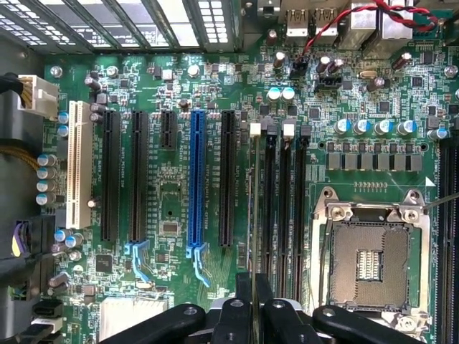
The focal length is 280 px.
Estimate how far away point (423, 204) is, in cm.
18.5
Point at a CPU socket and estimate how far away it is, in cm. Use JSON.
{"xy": [373, 259], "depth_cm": 18.7}
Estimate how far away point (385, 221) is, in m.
0.19
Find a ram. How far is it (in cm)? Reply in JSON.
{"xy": [254, 208], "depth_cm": 18.9}
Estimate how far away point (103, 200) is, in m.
0.19
